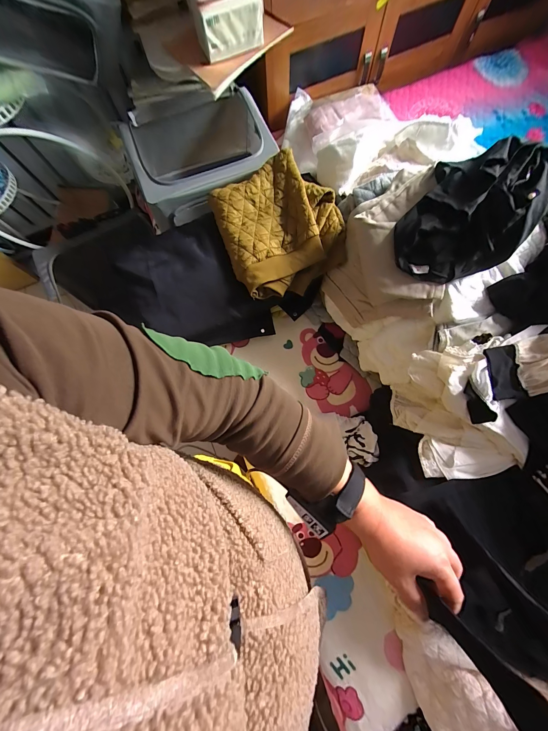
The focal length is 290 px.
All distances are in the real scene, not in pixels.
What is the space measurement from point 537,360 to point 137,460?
2.386 ft

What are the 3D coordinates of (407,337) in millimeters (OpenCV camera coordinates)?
(315, -66, 676)

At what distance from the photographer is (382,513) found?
1.044 feet

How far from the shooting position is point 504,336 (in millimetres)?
608

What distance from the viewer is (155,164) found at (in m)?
1.00

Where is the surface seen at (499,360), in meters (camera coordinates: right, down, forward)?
(0.462, -0.011, 0.587)

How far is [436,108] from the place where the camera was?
1124mm

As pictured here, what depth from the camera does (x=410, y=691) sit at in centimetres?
67.8

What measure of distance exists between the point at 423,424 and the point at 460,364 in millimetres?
161

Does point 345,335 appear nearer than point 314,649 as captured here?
No

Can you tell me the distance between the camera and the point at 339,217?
72.5 cm

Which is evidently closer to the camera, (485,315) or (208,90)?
(485,315)

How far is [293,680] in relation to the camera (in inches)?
8.27

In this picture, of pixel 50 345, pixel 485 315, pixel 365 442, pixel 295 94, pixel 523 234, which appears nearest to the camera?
pixel 50 345

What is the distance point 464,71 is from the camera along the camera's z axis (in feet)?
3.80

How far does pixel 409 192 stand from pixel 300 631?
784mm

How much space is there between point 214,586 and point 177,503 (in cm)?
5.0

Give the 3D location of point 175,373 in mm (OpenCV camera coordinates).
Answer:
(-78, 7, 227)

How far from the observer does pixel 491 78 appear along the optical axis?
114.2 cm

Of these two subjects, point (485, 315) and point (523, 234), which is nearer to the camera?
point (523, 234)

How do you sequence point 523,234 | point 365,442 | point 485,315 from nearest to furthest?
point 523,234 < point 485,315 < point 365,442

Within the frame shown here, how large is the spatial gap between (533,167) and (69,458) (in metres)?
0.82

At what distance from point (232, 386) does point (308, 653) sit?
232 mm
